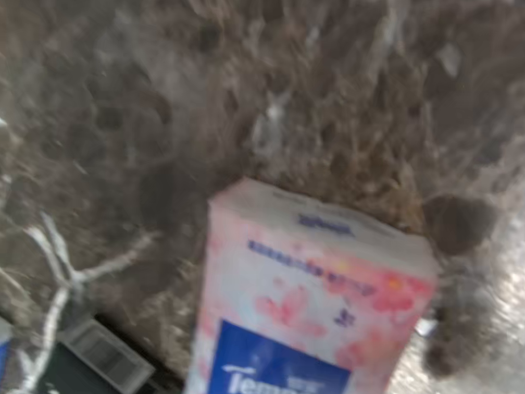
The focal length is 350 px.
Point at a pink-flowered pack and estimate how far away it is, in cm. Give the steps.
Location: (319, 288)
Edges: (200, 304), (389, 378)
Size in pixels = sqrt((389 - 200)^2 + (378 - 304)^2) = 203 px
Actual size: about 5.0 cm
Distance from the camera = focal length * actual size / size in pixels = 350 * 5.0 / 203 = 8.6 cm
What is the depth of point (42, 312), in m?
0.15
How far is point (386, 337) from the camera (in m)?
0.08
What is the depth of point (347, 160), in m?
0.10
